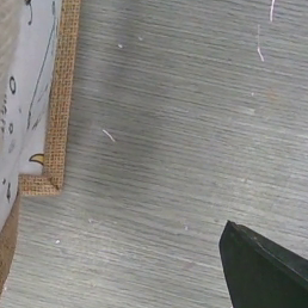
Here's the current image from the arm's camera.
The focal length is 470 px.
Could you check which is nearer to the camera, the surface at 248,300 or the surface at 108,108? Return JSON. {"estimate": "surface at 248,300"}
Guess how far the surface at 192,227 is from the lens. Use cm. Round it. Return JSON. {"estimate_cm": 28}
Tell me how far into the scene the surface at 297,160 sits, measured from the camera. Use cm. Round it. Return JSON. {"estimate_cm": 28}
